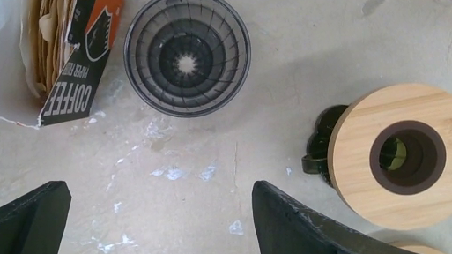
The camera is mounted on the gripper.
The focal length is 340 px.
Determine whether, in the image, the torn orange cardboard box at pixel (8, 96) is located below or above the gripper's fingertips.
above

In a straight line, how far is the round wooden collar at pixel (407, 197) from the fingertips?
23.6 centimetres

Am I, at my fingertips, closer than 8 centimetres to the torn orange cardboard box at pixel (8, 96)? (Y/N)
N

